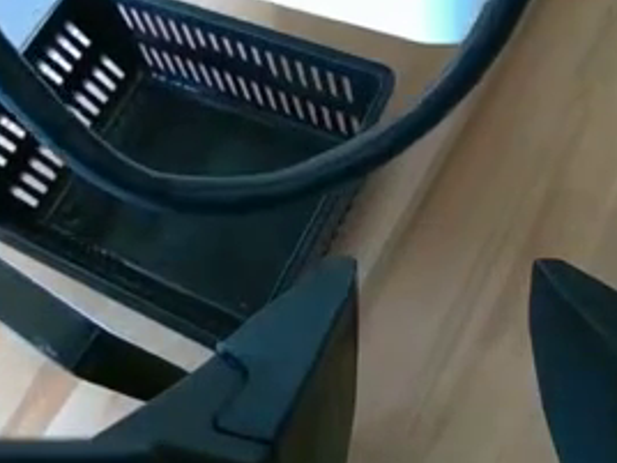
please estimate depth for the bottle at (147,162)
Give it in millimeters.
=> I don't see any bottle in this image.
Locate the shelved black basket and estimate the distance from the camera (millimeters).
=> (189,137), 353 mm
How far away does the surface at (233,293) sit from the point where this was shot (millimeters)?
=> Around 324 mm.
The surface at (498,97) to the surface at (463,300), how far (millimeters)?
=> Roughly 102 mm.
